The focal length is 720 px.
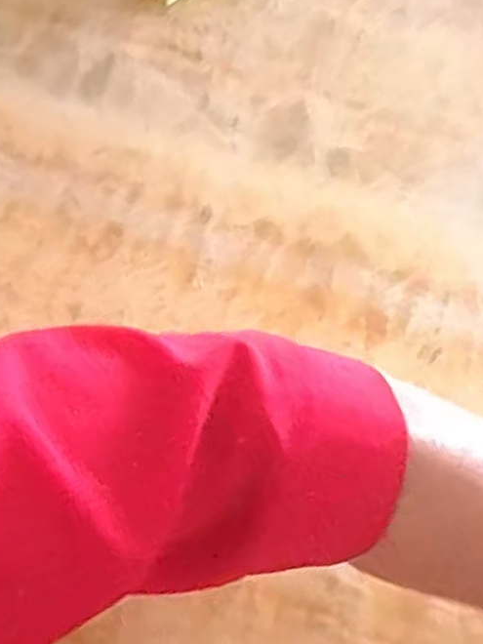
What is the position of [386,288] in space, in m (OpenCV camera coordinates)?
(0.078, -0.017, 0.417)

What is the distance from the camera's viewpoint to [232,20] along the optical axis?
0.53 m

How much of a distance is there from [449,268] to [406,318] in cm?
4.9

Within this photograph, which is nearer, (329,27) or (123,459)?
(123,459)

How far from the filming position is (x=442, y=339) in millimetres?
404

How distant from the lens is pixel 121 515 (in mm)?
183

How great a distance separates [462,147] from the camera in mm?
505

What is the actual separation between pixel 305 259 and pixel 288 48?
191mm

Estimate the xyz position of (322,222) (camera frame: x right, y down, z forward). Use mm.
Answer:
(44, -56, 433)

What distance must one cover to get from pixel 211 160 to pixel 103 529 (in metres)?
0.31

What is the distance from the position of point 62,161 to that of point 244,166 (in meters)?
0.11

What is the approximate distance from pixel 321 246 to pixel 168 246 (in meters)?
0.09

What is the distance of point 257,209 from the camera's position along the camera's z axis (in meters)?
0.43

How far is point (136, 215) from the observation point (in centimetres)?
40.7

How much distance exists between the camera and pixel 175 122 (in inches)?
17.92

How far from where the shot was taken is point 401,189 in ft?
1.53

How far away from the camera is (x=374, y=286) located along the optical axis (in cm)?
41.5

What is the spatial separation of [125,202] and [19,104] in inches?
4.14

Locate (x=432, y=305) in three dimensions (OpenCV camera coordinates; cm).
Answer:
(10.2, -0.7, 41.7)
